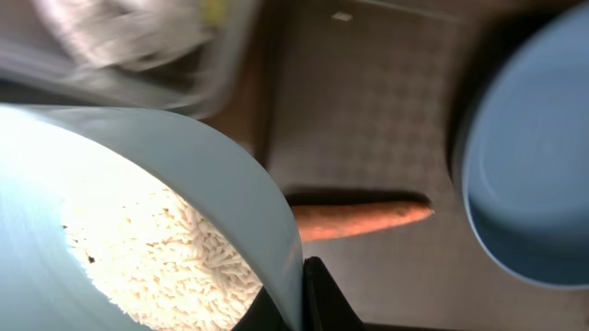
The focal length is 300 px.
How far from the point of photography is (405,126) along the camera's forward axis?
23.5 centimetres

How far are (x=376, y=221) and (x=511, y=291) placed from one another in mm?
169

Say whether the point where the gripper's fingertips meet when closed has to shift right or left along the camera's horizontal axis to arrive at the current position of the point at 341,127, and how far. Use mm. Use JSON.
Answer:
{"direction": "right", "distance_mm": 36}

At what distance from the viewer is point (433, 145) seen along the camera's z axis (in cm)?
24.1

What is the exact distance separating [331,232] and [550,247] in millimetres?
182

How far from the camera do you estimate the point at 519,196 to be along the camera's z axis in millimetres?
254

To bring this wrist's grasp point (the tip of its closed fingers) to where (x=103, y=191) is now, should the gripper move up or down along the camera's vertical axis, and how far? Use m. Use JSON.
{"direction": "up", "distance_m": 0.024}

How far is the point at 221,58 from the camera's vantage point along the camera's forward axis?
0.21 meters

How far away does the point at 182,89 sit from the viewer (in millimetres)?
220

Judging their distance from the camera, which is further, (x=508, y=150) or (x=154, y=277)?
(x=508, y=150)

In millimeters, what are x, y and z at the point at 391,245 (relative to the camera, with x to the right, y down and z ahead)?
(83, 70, 263)

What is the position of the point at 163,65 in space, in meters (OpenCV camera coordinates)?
(-0.096, -0.072, 0.214)

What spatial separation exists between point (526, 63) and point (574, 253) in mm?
155

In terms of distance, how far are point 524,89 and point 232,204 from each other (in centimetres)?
25.6

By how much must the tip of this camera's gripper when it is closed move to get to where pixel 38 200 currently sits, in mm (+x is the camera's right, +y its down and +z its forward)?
(-96, -21, 15)

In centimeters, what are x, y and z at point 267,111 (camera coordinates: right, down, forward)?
(-2.2, -4.1, 22.7)

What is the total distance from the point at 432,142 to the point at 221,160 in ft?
0.67

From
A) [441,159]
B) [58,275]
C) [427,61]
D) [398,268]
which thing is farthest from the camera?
[398,268]

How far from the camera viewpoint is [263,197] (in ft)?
0.29

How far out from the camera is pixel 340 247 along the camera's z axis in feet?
0.85

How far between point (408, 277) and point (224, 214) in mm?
255

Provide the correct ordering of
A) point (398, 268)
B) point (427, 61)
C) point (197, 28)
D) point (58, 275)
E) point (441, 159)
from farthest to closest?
point (398, 268), point (441, 159), point (427, 61), point (197, 28), point (58, 275)

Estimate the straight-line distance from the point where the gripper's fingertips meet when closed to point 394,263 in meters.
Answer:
0.20

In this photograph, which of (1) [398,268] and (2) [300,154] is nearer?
(2) [300,154]

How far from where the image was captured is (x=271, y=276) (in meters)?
0.07

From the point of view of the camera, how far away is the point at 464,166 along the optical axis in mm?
202

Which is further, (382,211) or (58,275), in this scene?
(382,211)
